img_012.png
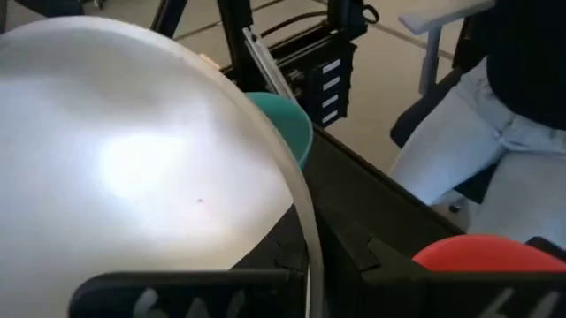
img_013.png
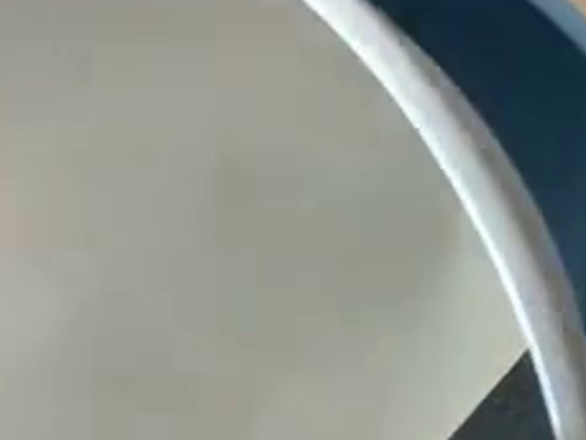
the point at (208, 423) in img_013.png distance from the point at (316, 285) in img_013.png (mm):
33
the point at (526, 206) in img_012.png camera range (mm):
532
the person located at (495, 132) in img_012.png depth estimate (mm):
579
